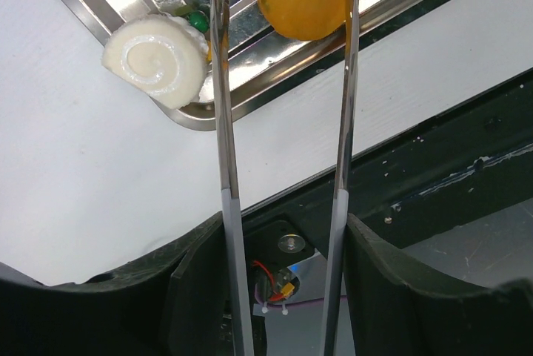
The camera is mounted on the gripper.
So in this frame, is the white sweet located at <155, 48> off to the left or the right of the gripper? left
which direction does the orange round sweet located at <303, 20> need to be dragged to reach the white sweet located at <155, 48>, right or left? left
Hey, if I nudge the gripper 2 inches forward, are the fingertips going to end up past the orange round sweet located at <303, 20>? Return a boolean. false
